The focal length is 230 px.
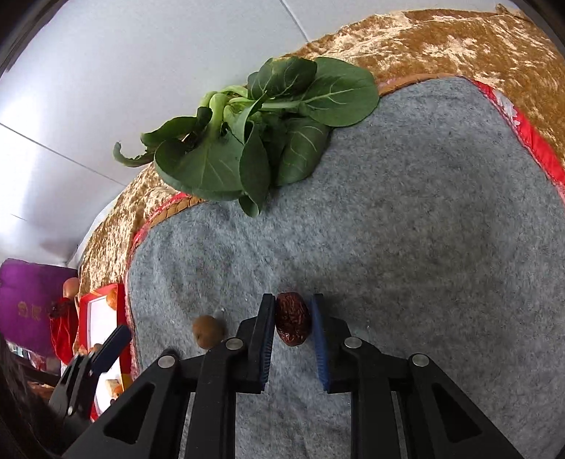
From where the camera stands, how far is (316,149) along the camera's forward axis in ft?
0.42

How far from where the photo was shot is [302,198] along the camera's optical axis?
0.434ft

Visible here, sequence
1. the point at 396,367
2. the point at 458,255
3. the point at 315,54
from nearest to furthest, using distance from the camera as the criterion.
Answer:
the point at 396,367 → the point at 458,255 → the point at 315,54

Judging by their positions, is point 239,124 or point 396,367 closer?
point 396,367

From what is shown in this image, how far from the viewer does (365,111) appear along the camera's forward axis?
0.404 ft

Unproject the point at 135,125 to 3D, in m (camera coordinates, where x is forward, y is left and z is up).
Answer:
(0.247, 0.211, 0.151)

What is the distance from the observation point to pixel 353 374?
2.36 inches

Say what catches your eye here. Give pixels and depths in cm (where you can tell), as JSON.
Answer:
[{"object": "grey felt mat", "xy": [413, 218], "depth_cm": 10.0}, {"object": "small brown round fruit", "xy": [208, 331], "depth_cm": 14.6}, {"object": "dark red date", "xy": [292, 318], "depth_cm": 10.7}, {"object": "purple box", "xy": [25, 302]}]

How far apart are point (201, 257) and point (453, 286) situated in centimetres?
17.5

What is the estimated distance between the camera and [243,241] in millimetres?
153

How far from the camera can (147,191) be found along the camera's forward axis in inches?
9.96

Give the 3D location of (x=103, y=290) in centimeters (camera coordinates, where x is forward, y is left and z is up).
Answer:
(25.6, 27.9, -8.7)

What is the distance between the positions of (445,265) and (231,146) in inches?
6.07

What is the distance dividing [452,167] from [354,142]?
0.200 ft

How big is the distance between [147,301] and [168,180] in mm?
172

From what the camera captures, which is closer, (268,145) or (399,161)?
(399,161)

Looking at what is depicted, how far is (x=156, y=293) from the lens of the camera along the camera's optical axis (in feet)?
0.66

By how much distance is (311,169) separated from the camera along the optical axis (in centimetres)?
13.1
